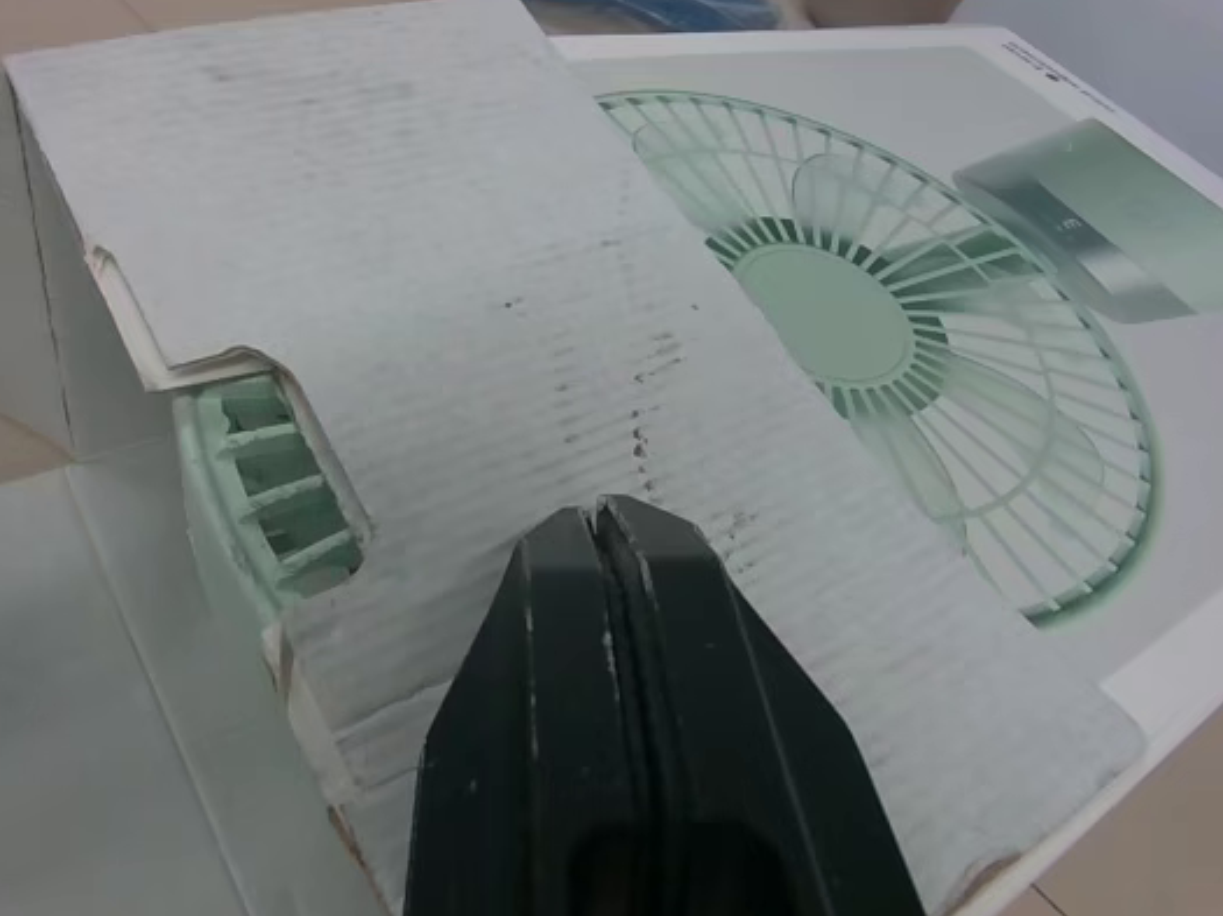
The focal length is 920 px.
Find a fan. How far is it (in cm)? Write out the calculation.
Position in the image: (932, 327)
Endpoints: (740, 100), (1130, 558)
Size in the image = sqrt((1130 - 740)^2 + (558 - 100)^2) = 602 px
Real size: about 10.6 cm
Distance = focal length * real size / size in the image = 920 * 10.6 / 602 = 16.2 cm
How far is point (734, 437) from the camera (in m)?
0.118
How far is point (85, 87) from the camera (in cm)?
12.2
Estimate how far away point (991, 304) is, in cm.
15.9
